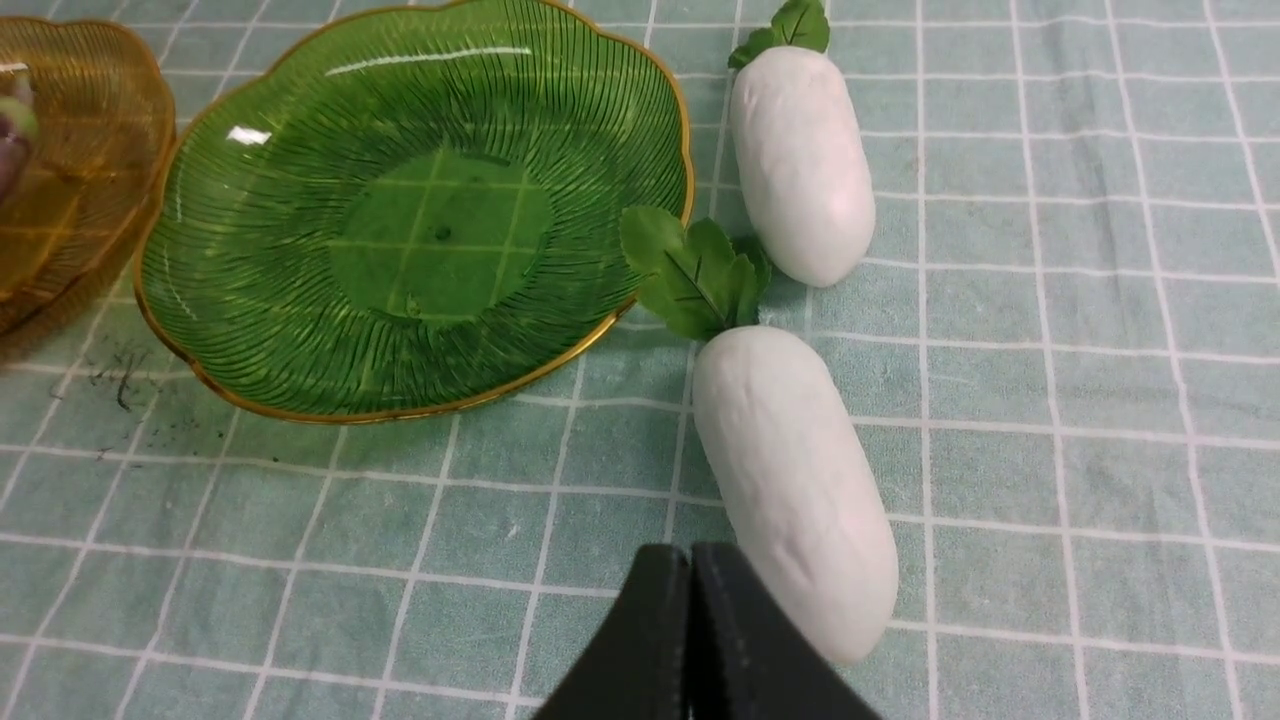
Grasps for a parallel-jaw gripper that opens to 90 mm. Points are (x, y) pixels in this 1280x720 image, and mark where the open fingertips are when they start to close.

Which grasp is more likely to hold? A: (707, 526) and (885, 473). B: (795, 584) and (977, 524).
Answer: A

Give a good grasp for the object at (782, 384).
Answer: [[695, 521], [890, 462]]

